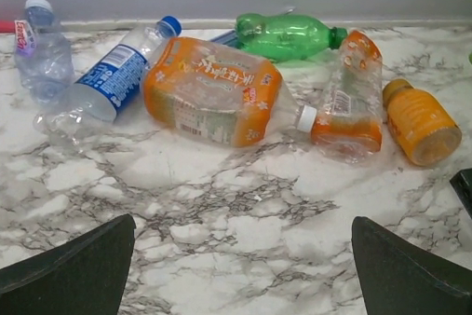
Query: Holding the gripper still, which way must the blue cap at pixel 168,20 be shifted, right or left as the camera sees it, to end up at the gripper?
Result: right
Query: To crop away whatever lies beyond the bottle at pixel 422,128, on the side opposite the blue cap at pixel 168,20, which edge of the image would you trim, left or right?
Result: right
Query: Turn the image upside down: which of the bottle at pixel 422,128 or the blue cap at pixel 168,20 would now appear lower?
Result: the blue cap
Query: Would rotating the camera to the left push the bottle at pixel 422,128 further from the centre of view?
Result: yes
